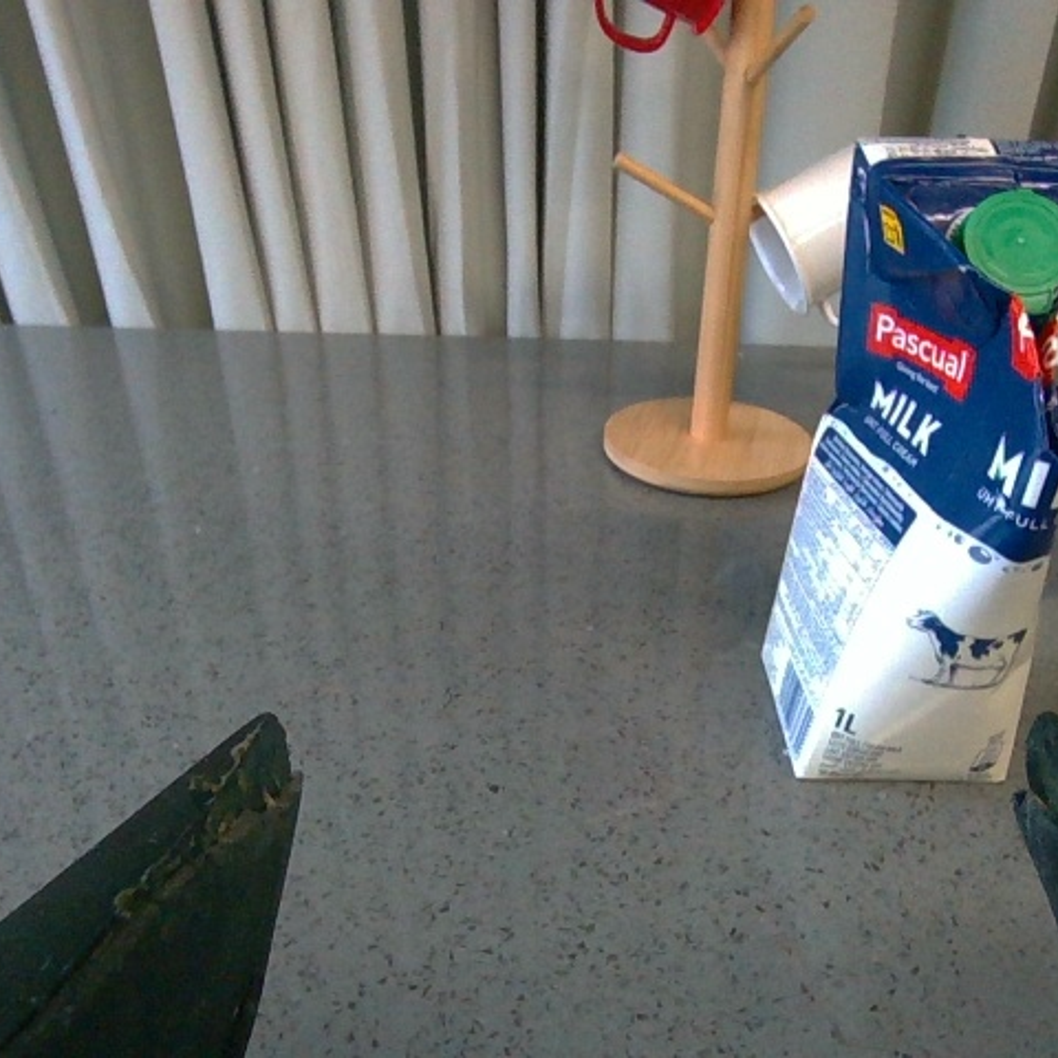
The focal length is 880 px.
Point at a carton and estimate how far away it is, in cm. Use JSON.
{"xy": [900, 638], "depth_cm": 25.9}
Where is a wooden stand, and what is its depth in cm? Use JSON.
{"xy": [704, 446], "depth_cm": 52.1}
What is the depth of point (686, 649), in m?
0.370
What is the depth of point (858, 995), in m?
0.235
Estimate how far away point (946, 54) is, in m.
0.640
